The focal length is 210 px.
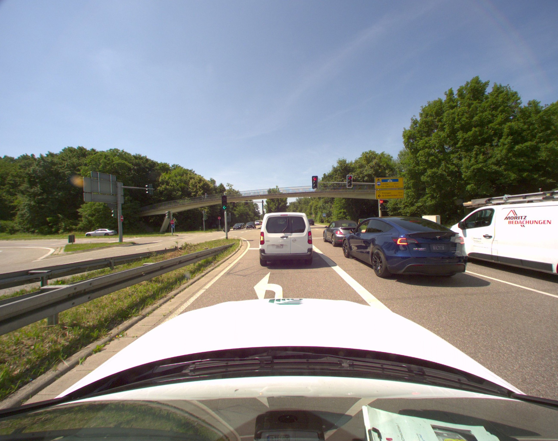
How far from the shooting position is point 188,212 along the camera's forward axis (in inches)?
2024

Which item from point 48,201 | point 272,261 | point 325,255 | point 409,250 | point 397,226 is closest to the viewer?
point 409,250

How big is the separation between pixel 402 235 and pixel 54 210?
2630 inches

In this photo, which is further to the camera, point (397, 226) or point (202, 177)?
point (202, 177)

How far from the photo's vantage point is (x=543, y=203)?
4970 millimetres

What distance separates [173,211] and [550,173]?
54.6 metres

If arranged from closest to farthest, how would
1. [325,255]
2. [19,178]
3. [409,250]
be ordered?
[409,250]
[325,255]
[19,178]

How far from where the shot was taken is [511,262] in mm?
5571

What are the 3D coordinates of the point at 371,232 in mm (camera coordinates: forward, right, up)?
(6448, 2737, -396)

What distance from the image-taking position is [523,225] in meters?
5.35

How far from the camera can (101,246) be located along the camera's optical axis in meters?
16.7

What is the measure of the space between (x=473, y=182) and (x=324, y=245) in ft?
53.3

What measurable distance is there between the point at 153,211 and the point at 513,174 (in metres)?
56.7

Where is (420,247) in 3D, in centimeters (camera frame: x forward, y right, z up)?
(474, 313, -63)

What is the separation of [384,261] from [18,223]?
78.0m

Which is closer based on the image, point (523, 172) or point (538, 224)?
point (538, 224)

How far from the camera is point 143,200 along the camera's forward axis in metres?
52.9

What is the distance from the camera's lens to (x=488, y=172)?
55.6ft

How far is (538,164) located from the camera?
16.3 metres

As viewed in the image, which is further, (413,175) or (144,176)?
(144,176)

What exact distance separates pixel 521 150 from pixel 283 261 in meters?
20.9

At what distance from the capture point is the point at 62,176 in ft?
149

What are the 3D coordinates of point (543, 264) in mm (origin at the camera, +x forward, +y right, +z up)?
(4920, 6136, -1058)
